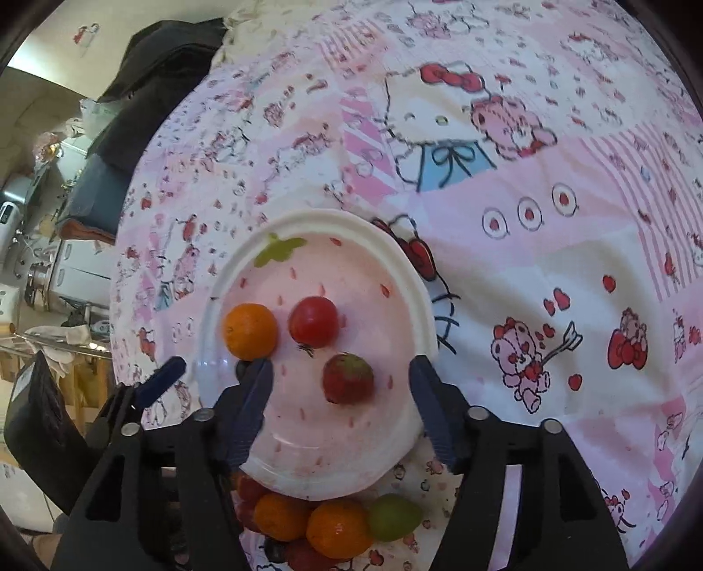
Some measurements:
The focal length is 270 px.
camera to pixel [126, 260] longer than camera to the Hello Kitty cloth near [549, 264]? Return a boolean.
true

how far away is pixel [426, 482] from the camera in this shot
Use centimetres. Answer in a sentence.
Pixel [426, 482] has a depth from the camera of 11.8 centimetres.

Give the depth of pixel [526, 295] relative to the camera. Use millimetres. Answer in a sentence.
Seen from the camera, pixel [526, 295] lies at a depth of 107 millimetres.

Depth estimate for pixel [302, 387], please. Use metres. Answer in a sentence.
The distance from the camera to pixel [302, 387] is 0.184 metres.

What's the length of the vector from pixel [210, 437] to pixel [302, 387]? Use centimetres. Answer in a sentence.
In the real scene, pixel [210, 437] and pixel [302, 387] are separated by 12.0 centimetres, point to point.

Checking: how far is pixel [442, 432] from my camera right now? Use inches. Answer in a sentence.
Looking through the camera, pixel [442, 432] is about 2.9 inches away.

